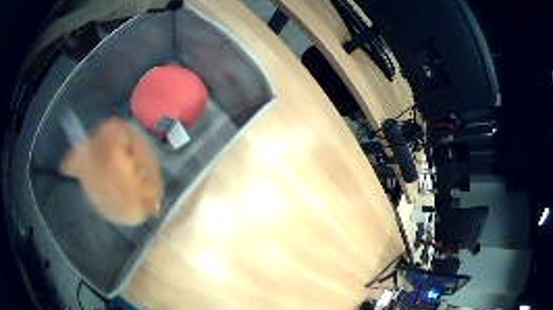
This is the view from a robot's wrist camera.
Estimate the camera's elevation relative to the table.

The camera is at 322 millimetres.

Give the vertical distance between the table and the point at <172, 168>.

Its height is 32 millimetres.

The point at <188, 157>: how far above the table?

It's 28 millimetres up.

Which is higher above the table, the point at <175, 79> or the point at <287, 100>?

It's the point at <175, 79>.

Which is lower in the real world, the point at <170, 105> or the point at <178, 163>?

It's the point at <178, 163>.

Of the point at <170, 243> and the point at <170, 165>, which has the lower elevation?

The point at <170, 243> is lower.

